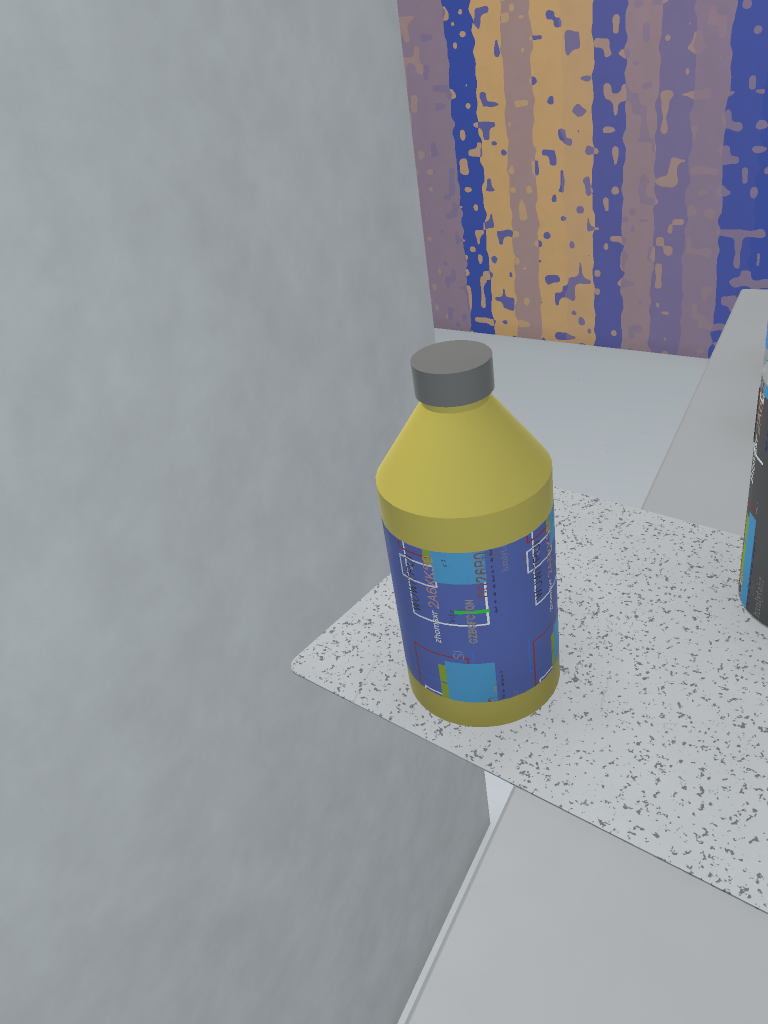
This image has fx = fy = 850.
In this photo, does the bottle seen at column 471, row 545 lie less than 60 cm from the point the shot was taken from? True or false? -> True
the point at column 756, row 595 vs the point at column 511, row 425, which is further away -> The point at column 756, row 595
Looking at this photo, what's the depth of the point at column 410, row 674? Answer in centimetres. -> Roughly 38.1 cm
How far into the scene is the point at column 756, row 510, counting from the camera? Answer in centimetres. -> Roughly 36.8 cm
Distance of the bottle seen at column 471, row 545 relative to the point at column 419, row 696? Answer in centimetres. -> Roughly 9.8 cm
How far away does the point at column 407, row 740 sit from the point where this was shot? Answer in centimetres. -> Roughly 102.5 cm
